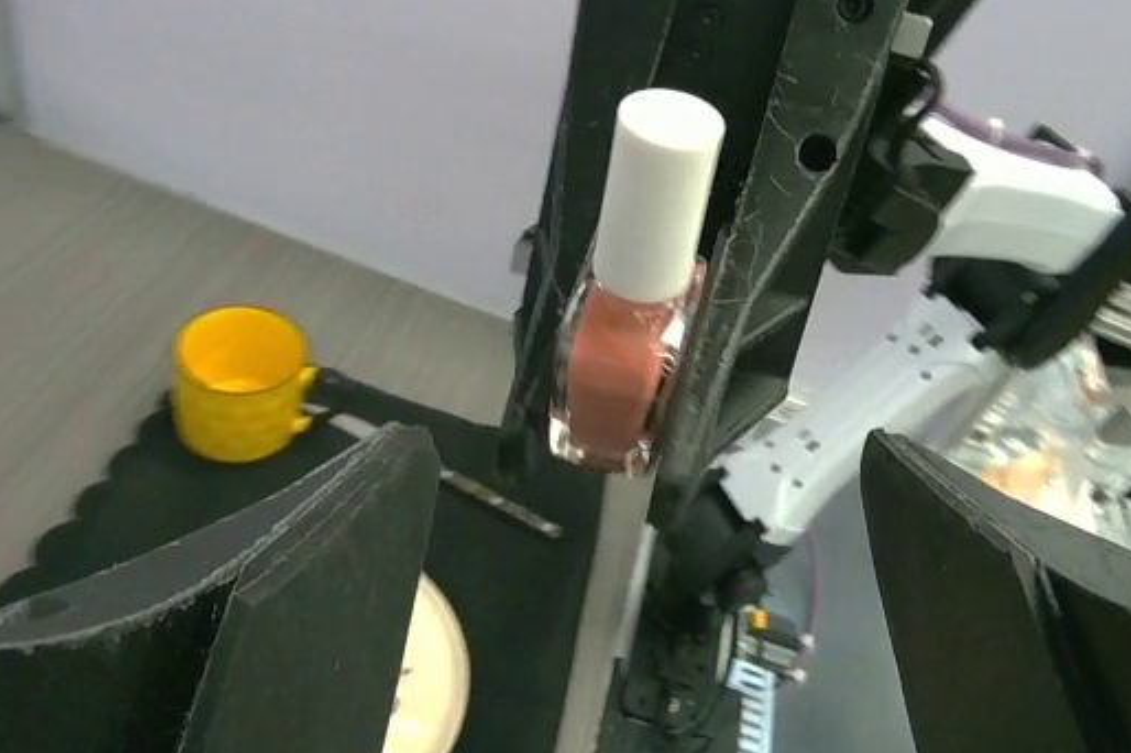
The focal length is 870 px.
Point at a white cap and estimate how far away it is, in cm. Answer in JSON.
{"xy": [667, 144], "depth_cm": 12.2}
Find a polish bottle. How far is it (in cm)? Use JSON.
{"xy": [628, 320], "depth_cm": 14.3}
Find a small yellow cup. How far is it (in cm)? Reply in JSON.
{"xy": [247, 375], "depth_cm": 63.4}
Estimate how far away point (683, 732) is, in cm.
60.8
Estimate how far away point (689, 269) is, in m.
0.144
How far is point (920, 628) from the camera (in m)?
0.115
